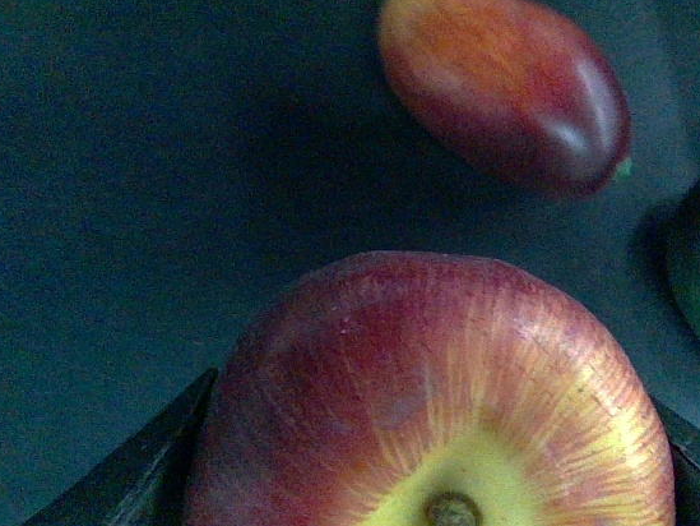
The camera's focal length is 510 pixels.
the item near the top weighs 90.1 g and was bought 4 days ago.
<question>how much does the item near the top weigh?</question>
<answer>it weighs 90.1 g.</answer>
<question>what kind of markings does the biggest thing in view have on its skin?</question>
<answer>it has yellow streaks fanning out from the stem through the red.</answer>
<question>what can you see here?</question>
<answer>there's a red and yellow apple, an oblong orange-red fruit, part of a dark greenish rounded thing at the right edge, and a dark surface under them.</answer>
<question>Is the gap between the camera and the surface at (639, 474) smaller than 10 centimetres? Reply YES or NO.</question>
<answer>YES</answer>
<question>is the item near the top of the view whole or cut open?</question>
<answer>it looks whole, with no cut showing.</answer>
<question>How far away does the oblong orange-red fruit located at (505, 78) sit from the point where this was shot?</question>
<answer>17.7 centimetres</answer>
